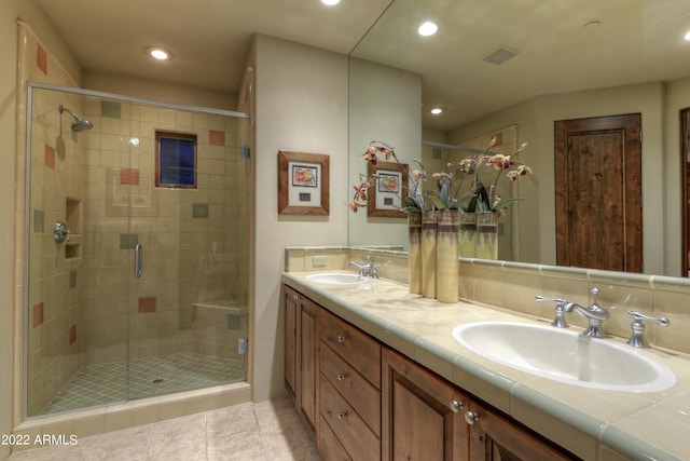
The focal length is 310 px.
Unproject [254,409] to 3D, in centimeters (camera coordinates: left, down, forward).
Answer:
(58, 116, 203)

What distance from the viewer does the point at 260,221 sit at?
2.12 m

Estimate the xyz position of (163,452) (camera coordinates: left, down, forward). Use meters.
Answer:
(0.93, 1.14, 1.61)

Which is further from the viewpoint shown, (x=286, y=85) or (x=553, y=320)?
(x=286, y=85)

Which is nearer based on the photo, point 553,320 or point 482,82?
point 553,320

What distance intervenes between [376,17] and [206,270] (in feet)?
7.50

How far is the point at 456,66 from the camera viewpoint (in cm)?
152

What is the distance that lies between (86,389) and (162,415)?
0.61 meters

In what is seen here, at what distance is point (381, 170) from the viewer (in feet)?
6.77

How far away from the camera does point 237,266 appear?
253 cm

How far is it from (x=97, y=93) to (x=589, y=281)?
2672mm

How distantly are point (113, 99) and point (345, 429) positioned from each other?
2.39 m

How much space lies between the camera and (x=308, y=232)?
2.26 meters

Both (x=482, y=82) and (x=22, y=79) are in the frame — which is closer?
(x=482, y=82)

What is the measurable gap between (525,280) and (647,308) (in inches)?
12.6

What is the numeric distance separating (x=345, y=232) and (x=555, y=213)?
1.51m

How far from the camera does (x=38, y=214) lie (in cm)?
184

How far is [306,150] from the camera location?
7.38 feet

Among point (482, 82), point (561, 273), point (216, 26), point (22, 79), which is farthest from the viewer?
point (216, 26)

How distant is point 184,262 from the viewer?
2.64 metres

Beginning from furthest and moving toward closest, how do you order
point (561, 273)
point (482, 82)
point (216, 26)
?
point (216, 26) → point (482, 82) → point (561, 273)

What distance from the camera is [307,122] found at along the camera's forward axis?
2.26 m

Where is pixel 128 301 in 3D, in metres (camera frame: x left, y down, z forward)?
(1.65, 0.54, 2.40)
